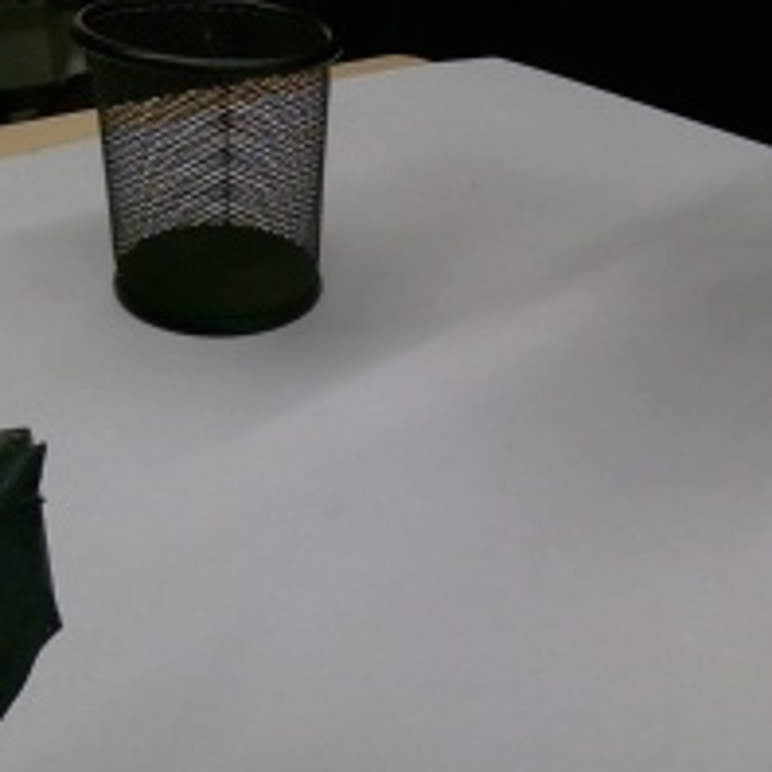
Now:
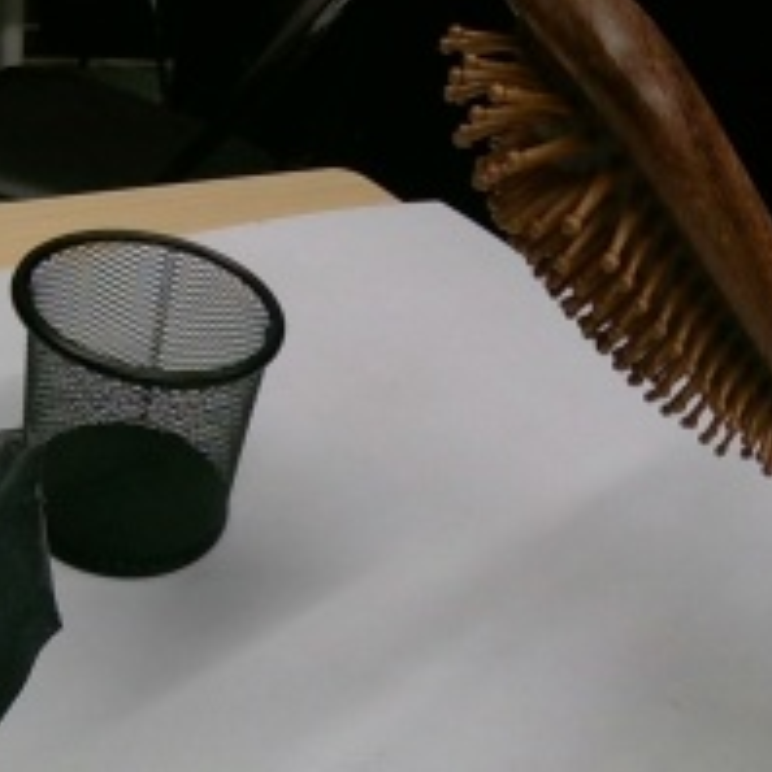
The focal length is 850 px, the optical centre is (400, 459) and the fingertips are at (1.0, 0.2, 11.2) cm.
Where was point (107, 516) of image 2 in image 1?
[197, 287]
